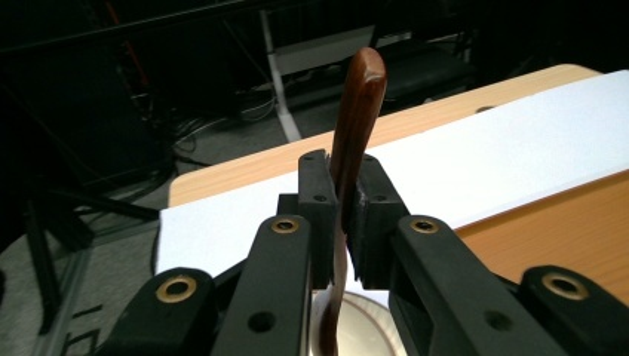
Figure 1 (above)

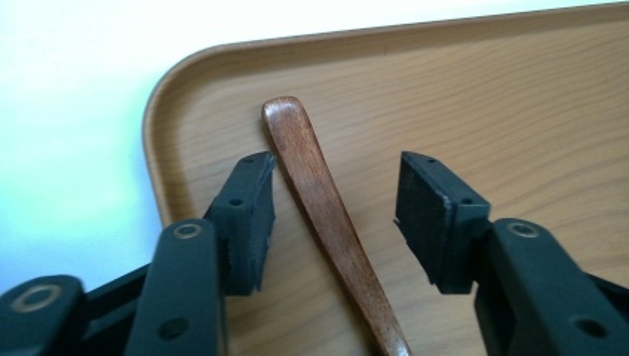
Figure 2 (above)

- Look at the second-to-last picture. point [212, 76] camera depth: 66.8 inches
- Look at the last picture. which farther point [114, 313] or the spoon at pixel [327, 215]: The spoon at pixel [327, 215]
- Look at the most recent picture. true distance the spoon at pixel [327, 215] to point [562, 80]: 6.7 inches
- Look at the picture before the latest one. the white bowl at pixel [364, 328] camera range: 8.8 inches
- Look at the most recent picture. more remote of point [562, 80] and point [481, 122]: Point [562, 80]
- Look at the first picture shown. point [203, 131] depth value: 76.2 inches
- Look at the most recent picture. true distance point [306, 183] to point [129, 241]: 2.3 inches
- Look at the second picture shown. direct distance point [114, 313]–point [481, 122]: 6.2 inches
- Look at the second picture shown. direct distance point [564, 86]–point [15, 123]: 9.8 inches
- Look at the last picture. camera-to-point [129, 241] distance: 3.8 inches
